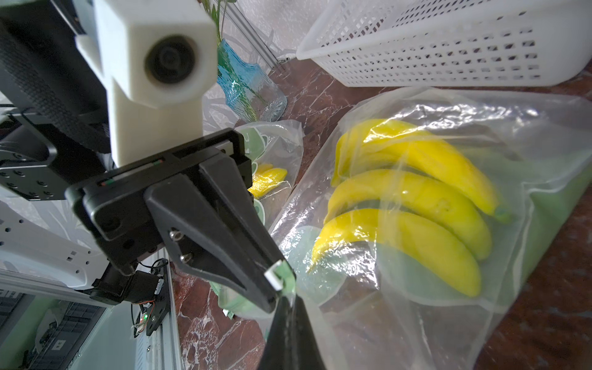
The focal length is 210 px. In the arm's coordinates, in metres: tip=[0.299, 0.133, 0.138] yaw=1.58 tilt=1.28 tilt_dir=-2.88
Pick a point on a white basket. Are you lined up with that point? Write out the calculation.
White basket: at (449, 48)
Spot straight below the gripper: (394, 340)
Error right in the image: about 0.136 m
Error up in the image: about 0.188 m
Image right, in the arm's axes = (cos(yaw), sin(yaw)) = (cos(1.58), sin(1.58)) = (-0.009, 1.000)
Image up, in the arm's axes = (-sin(yaw), cos(yaw)) = (-1.000, -0.009)
Move = error right * image right + error up * image up = 0.136 * (-0.009, 1.000) + 0.188 * (-1.000, -0.009) = (-0.189, 0.134) m
New position = tip + move = (0.299, 0.133) + (-0.189, 0.134) = (0.110, 0.267) m
Distance to move = sqrt((-0.189)^2 + 0.134^2) = 0.232 m
Lined up (within 0.02 m)? 0.232 >= 0.02, so no
